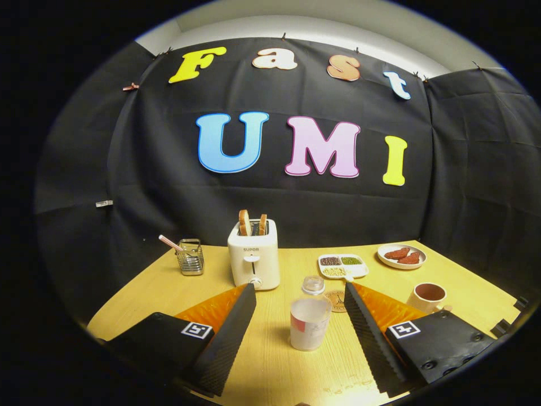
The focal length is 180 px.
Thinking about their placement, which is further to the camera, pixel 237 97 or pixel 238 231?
pixel 237 97

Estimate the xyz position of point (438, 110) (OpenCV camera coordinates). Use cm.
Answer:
(112.1, -79.6, 72.0)

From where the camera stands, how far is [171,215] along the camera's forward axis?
2.405ft

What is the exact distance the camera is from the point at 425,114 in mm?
772

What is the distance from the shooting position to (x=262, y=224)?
469 millimetres

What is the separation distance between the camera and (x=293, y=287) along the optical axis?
43.6 centimetres

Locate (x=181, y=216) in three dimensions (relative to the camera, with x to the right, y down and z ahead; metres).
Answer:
(-0.393, 0.063, 0.737)

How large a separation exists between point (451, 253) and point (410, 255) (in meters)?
0.593

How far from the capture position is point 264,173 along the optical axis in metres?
0.746

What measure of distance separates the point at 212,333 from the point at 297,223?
0.732 m

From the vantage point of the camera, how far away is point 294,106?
719 millimetres

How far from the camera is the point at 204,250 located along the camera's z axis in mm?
678

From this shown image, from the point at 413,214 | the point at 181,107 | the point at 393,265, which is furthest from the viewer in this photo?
the point at 413,214

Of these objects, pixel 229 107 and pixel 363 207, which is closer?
pixel 229 107

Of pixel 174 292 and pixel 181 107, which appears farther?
pixel 181 107

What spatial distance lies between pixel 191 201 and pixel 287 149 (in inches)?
18.56

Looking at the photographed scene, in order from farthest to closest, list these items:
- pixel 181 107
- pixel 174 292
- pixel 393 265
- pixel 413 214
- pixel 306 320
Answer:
pixel 413 214 > pixel 181 107 > pixel 393 265 > pixel 174 292 > pixel 306 320

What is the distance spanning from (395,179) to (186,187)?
39.75 inches

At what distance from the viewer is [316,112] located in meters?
0.730

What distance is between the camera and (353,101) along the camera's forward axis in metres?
0.735

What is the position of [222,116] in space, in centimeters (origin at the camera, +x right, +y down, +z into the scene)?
(-22.2, -42.3, 70.0)

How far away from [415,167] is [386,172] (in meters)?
0.245

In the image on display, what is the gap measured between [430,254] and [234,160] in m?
0.939
